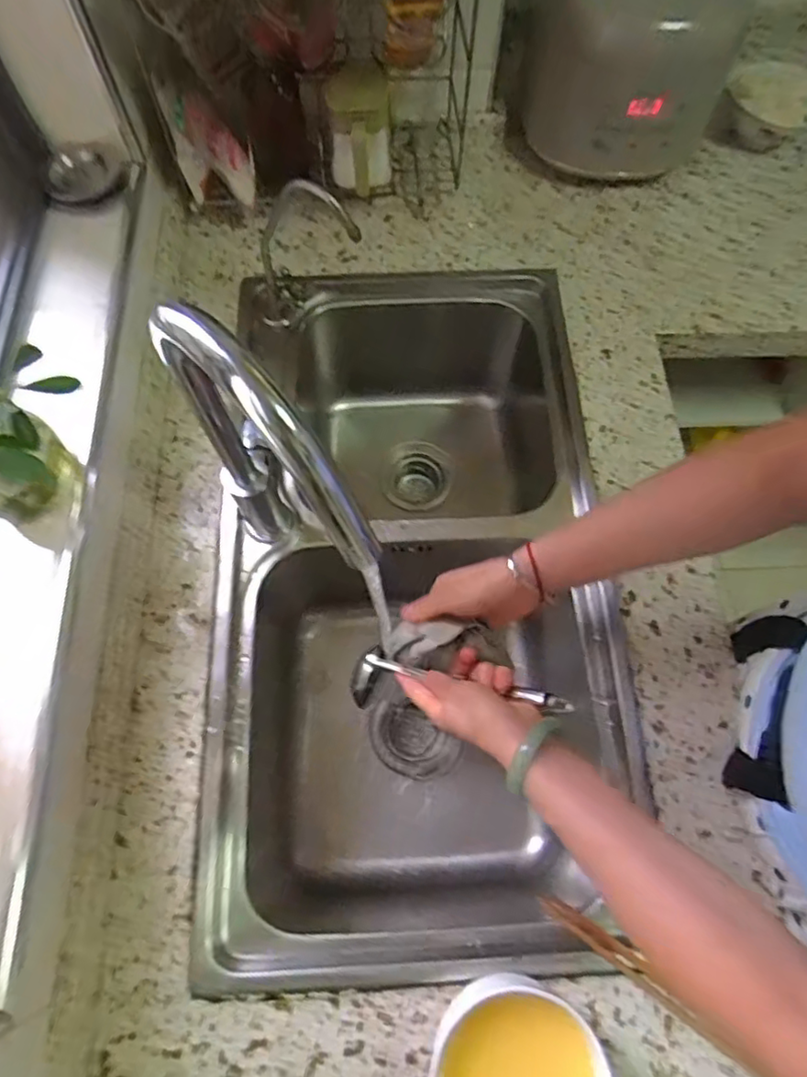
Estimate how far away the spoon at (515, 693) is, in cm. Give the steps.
Opposite edges: (352, 697), (572, 704)
Real size across the line of sight ≈ 20.3 cm
Size in pixels = √((572 − 352)² + (704 − 697)²) = 220 px
Focal length ≈ 610 px
Distance from the camera = focal length × real size ÷ size in pixels = 610 × 20.3 ÷ 220 = 56.3 cm
